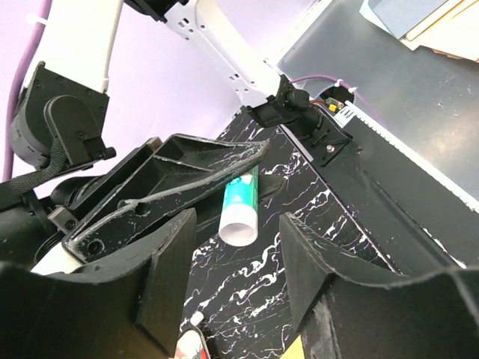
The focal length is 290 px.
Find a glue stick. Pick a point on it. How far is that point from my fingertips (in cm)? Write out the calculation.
Where the fingertips would meet: pixel (236, 220), depth: about 14.9 cm
Glue stick: pixel (241, 206), depth: about 15.0 cm
Ahead = object depth - fingertip depth = 15.0 - 14.9 = 0.1 cm
Right of the fingertips: about 0.2 cm
Down from the fingertips: about -0.7 cm
Distance = sqrt(ahead^2 + right^2 + down^2) = sqrt(0.1^2 + 0.2^2 + (-0.7)^2) = 0.7 cm
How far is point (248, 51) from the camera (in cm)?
43.3
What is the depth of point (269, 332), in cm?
49.3
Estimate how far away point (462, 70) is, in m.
0.428
